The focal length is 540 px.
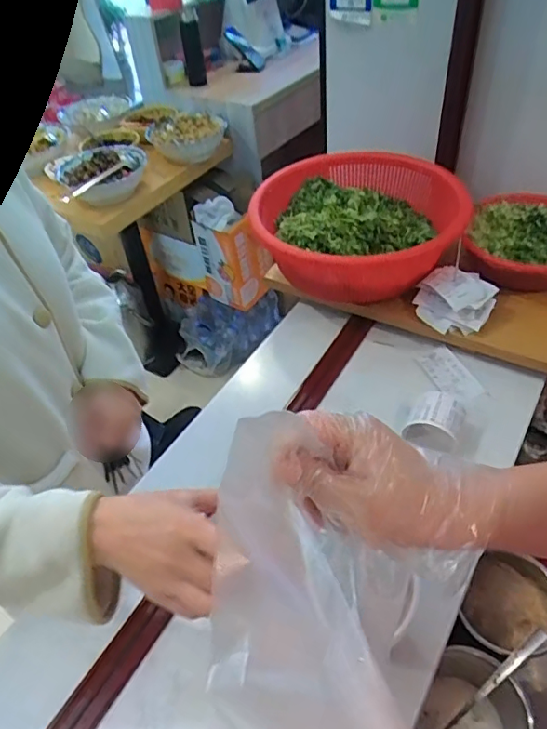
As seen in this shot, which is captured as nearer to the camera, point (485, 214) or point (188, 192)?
point (485, 214)

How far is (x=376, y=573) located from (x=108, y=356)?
0.488 m

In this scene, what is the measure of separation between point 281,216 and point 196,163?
0.545m

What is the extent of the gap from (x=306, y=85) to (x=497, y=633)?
102.7 centimetres

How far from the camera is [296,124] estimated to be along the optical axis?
1250 millimetres

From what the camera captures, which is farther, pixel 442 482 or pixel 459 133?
pixel 459 133

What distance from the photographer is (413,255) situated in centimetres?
66.8

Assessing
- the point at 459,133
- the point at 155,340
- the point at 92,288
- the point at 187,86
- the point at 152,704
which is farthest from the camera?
the point at 155,340

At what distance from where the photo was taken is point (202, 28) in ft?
4.173

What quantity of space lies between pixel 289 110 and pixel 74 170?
50.5cm

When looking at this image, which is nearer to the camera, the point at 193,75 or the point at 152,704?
the point at 152,704

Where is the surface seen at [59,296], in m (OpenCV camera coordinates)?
(-0.263, -0.084, 0.657)

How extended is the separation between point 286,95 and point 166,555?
1.082m

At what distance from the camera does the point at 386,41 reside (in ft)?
2.284

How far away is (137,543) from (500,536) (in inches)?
9.89

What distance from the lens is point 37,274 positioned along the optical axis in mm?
635

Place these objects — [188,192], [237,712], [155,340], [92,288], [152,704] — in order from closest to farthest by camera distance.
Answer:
[237,712] → [152,704] → [92,288] → [188,192] → [155,340]

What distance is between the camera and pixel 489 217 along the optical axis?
2.590 ft

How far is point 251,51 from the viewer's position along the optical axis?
4.062 feet

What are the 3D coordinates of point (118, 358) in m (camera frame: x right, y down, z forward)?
(-0.207, -0.008, 0.717)

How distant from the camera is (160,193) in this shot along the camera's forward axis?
1349mm

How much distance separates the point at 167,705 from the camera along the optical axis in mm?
482

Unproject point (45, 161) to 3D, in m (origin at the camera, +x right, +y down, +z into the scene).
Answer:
(-0.552, -0.491, 1.296)
